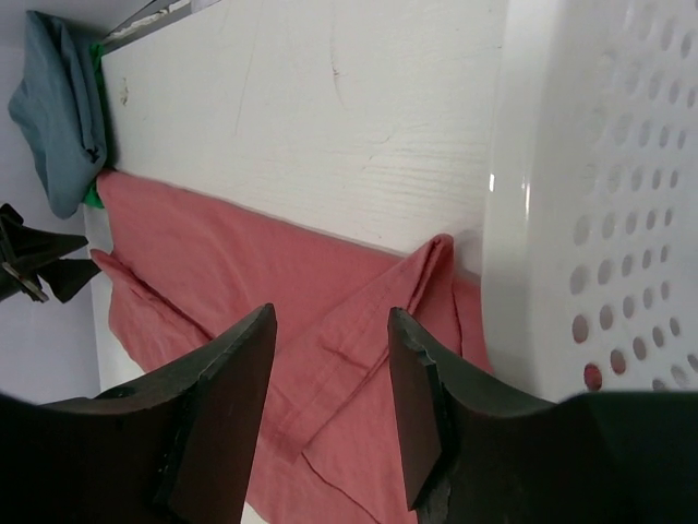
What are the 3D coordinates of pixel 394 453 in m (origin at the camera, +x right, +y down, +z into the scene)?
(0.024, 0.100, 0.231)

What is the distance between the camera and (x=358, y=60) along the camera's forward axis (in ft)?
0.74

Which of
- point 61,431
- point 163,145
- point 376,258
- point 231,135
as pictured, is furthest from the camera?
point 163,145

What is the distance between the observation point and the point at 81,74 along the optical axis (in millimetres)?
531

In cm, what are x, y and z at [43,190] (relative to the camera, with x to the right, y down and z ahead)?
(-52.1, -13.3, 71.9)

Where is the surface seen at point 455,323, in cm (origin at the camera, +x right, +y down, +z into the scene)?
(4.8, 2.5, 19.5)

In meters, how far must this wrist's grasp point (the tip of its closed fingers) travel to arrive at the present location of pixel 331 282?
0.11

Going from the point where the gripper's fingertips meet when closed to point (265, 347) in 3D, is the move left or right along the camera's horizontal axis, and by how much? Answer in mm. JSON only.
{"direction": "left", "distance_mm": 20}

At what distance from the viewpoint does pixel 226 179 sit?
0.35 m

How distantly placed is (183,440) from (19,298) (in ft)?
2.82

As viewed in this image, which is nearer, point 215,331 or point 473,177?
point 473,177

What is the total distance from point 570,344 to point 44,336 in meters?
0.91

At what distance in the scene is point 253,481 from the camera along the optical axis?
1.128 feet

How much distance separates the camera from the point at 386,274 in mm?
223

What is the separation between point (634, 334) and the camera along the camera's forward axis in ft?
0.39

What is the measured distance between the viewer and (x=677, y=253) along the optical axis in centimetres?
12.7

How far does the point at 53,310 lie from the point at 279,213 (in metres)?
0.69

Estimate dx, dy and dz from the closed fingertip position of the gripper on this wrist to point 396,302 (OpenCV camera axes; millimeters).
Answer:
(30, 1, 69)

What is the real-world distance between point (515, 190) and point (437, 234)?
110 millimetres

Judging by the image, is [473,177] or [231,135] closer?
[473,177]

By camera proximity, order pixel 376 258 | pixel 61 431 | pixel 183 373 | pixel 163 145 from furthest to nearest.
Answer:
pixel 163 145
pixel 376 258
pixel 183 373
pixel 61 431

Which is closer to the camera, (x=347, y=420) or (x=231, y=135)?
(x=347, y=420)

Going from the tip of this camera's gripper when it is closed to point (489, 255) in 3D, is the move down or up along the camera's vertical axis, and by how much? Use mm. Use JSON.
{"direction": "up", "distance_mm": 19}

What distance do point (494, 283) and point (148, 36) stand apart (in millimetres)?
474

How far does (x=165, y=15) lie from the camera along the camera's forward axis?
409 millimetres

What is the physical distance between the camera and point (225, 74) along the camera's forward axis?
0.33 m

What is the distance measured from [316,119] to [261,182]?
0.07m
